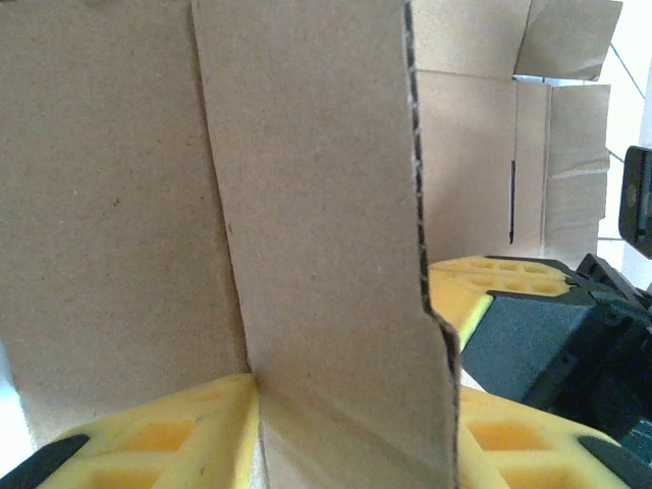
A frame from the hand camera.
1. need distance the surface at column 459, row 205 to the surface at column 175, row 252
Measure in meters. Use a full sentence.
Taking depth into account, the surface at column 459, row 205 and the surface at column 175, row 252 are 0.170 m apart.
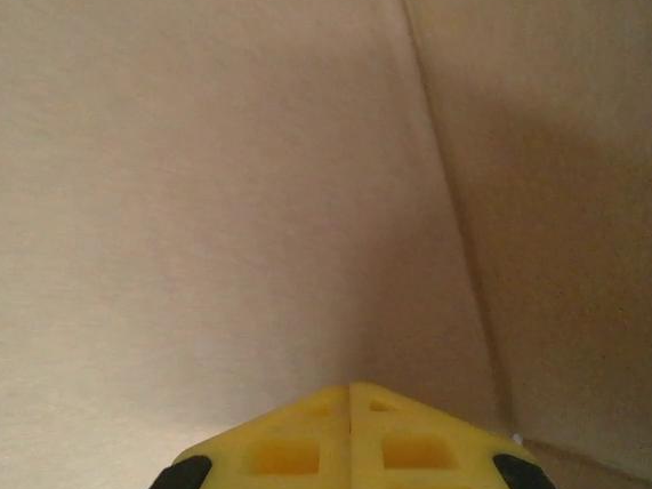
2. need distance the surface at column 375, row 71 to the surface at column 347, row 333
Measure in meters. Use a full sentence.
Taking depth into account, the surface at column 375, row 71 and the surface at column 347, row 333 are 0.063 m apart.
